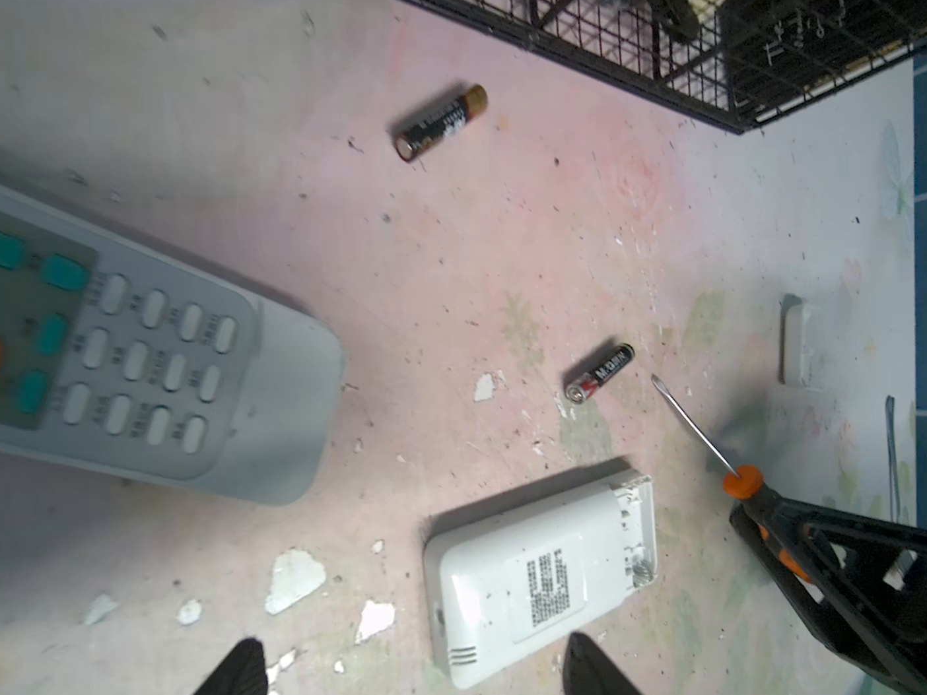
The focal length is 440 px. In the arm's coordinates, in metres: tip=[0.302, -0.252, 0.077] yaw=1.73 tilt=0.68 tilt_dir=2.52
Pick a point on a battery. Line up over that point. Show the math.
Battery: at (587, 385)
Spot straight below the gripper: (307, 558)
Offset right in the picture ≈ 0.126 m
Offset up in the picture ≈ 0.056 m
Picture right, in the arm's axes = (cos(yaw), sin(yaw)) = (cos(1.73), sin(1.73)) = (-0.159, 0.987)
Picture up, in the arm's axes = (-sin(yaw), cos(yaw)) = (-0.987, -0.159)
Move = offset right × picture right + offset up × picture up = 0.126 × (-0.159, 0.987) + 0.056 × (-0.987, -0.159) = (-0.075, 0.115) m
New position = tip + move = (0.302, -0.252) + (-0.075, 0.115) = (0.227, -0.137) m
Length of the move = √((-0.075)² + 0.115²) = 0.137 m
Lined up to begin with (within 0.02 m)? 0.137 ≥ 0.02, so no
